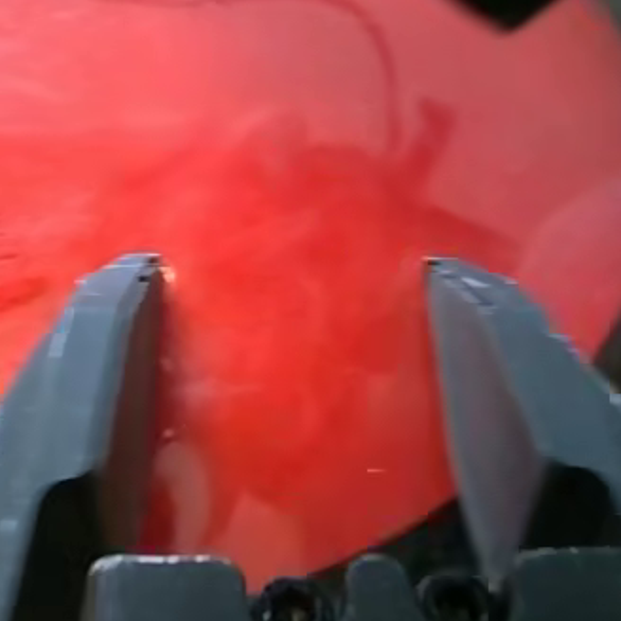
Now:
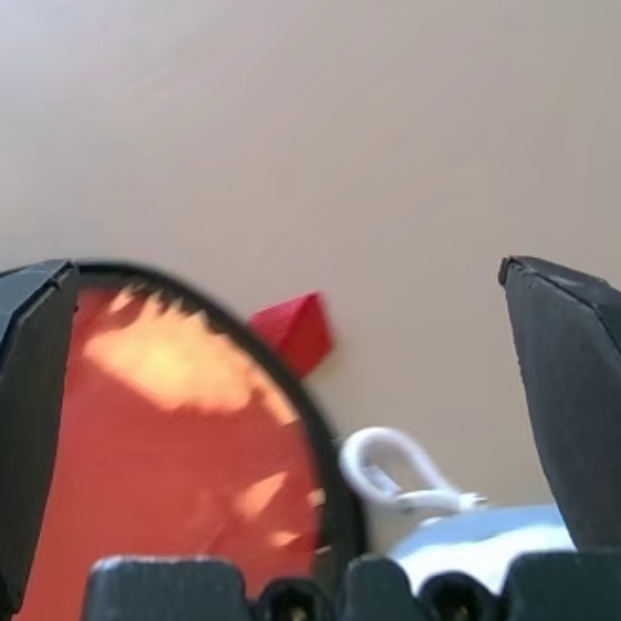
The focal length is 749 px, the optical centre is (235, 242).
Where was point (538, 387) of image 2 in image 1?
on the gripper
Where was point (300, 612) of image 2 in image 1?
on the gripper
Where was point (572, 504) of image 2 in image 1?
on the gripper
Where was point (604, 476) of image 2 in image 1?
on the gripper
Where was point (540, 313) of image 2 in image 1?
on the gripper
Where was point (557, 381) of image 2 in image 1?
on the gripper
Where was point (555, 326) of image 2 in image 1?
on the gripper
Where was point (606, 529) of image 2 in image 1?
on the gripper
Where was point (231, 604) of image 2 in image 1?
on the gripper
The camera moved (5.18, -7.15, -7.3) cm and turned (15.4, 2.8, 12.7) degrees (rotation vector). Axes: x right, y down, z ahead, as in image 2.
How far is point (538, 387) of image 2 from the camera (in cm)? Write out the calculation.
Match in image 1: it moves with the camera, so can't triangulate
Depth ≈ 10.6 cm
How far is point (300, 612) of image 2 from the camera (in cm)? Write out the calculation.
Match in image 1: it moves with the camera, so can't triangulate
Depth ≈ 6.2 cm
